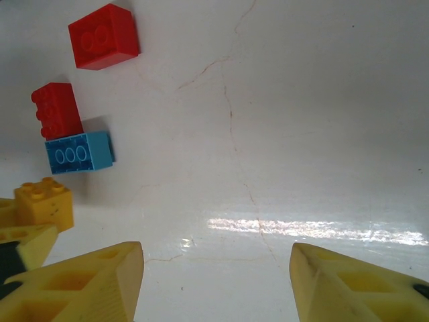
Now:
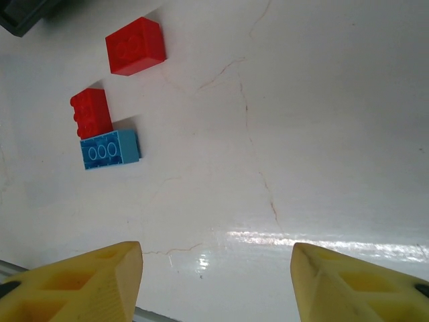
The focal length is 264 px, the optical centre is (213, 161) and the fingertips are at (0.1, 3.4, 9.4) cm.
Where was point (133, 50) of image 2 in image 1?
[101, 43]
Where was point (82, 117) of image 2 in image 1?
[46, 115]
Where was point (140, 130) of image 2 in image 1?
[113, 131]
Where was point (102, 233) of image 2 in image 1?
[75, 241]
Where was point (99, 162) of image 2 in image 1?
[67, 166]
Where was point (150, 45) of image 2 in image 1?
[121, 38]
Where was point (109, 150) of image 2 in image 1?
[78, 154]
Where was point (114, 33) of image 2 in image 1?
[79, 21]
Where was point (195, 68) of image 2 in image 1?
[173, 65]
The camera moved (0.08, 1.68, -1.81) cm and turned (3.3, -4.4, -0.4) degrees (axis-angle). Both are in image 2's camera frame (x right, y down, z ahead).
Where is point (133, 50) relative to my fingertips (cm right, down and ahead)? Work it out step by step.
Same point in image 1: (101, 43)
Lens distortion: small
Without the rotation = (101, 43) rotated by (-3.3, 4.4, 0.4) degrees = (127, 63)
Shift in y = 63 - 50 = 13 px
Pixels from centre = 63 - 161 = -98 px
Depth = (focal length * move down - pixels from centre * move ahead) / shift = (264 * 1.68 - (-98) * (-1.81)) / 13 = (443.52 - 177.38) / 13 = 266.14 / 13 = 20.5 cm
Right of the camera = (x - centre x) * depth / focal length = (133 - 213) * 20.5 / 264 = -6.2 cm
Down from the camera = (y - centre y) * depth / focal length = (50 - 161) * 20.5 / 264 = -8.6 cm
Offset = (right, down, depth) - fingertips = (-6.2, -8.6, 20.5) - (0.1, 3.4, 9.4) = (-6.3, -12.0, 11.1) cm
Would closing now pinch that exact spot? no
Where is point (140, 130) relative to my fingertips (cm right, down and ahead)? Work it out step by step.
Same point in image 1: (113, 131)
Lens distortion: small
Without the rotation = (113, 131) rotated by (-3.3, 4.4, 0.4) degrees = (136, 146)
Shift in y = 146 - 130 = 16 px
Pixels from centre = 146 - 161 = -15 px
Depth = (focal length * move down - pixels from centre * move ahead) / shift = (264 * 1.68 - (-15) * (-1.81)) / 16 = (443.52 - 27.15) / 16 = 416.37 / 16 = 26.0 cm
Right of the camera = (x - centre x) * depth / focal length = (140 - 213) * 26.0 / 264 = -7.2 cm
Down from the camera = (y - centre y) * depth / focal length = (130 - 161) * 26.0 / 264 = -3.1 cm
Offset = (right, down, depth) - fingertips = (-7.2, -3.1, 26.0) - (0.1, 3.4, 9.4) = (-7.3, -6.5, 16.6) cm
Would closing now pinch that exact spot? no
